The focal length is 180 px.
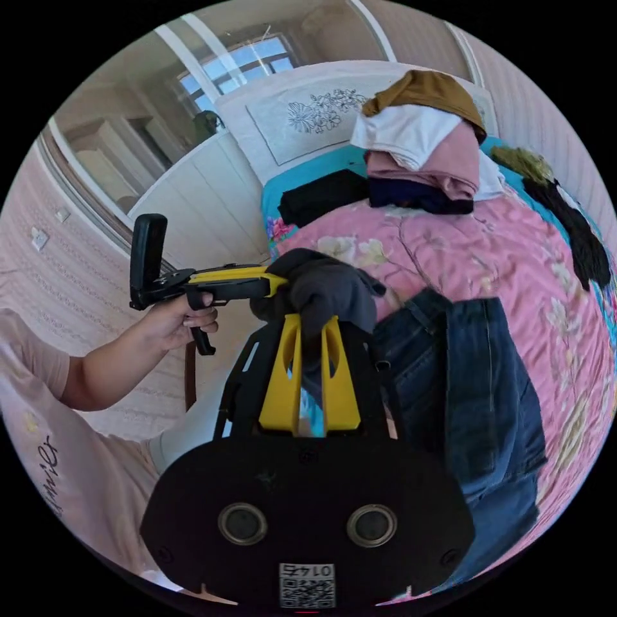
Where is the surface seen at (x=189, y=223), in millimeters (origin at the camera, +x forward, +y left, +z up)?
(1000, 822, 628)

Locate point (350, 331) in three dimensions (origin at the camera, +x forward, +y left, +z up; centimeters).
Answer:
(9.9, -2.4, -1.0)

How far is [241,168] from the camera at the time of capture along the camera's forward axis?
2.651ft

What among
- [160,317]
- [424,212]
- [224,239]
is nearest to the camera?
[160,317]

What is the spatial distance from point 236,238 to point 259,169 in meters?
0.607

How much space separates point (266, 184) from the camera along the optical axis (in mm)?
763

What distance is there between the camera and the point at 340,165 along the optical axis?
639 millimetres

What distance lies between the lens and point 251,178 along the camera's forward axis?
2.892 ft

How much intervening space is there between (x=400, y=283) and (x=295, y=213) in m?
0.367

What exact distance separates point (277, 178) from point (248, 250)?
2.350 ft

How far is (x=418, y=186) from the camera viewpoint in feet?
0.998

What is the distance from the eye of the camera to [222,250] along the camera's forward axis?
1.278m

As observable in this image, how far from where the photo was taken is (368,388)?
70 millimetres

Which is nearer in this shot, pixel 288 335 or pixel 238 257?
pixel 288 335

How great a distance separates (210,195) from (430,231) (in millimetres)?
1198

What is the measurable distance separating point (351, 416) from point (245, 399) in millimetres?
42

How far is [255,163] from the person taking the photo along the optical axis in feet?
2.270

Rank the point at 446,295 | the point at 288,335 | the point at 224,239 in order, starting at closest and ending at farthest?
the point at 288,335
the point at 446,295
the point at 224,239

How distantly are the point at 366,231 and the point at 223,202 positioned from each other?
1.039 metres

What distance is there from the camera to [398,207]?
1.321 ft

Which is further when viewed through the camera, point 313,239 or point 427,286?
point 313,239

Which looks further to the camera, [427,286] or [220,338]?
[220,338]

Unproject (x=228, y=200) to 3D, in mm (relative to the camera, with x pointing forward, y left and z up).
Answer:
(960, 515, 737)
